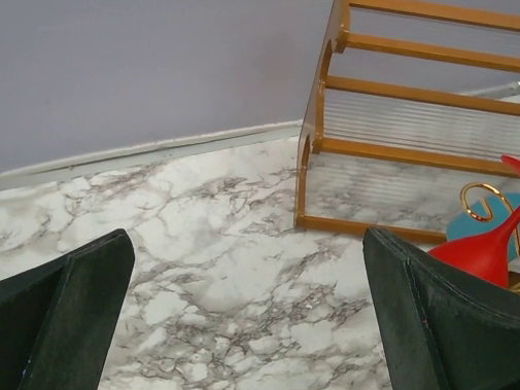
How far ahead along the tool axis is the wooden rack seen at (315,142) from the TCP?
about 29.8 centimetres
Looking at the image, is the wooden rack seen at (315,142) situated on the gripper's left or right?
right
